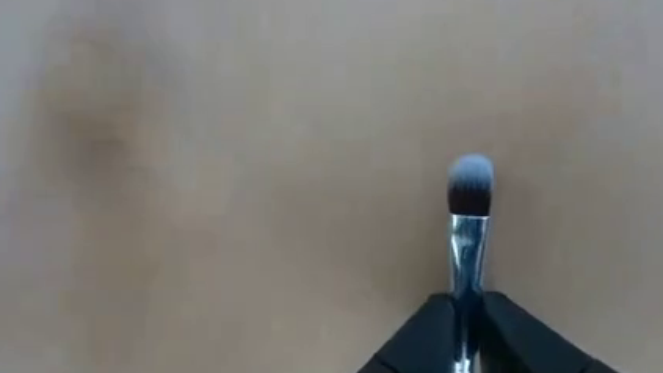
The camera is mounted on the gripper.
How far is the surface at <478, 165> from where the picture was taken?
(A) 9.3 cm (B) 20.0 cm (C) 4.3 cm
(A) 9.3 cm
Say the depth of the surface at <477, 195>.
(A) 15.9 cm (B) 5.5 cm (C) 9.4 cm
(C) 9.4 cm
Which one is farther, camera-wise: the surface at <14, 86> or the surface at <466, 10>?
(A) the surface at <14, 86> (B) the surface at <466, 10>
(A) the surface at <14, 86>
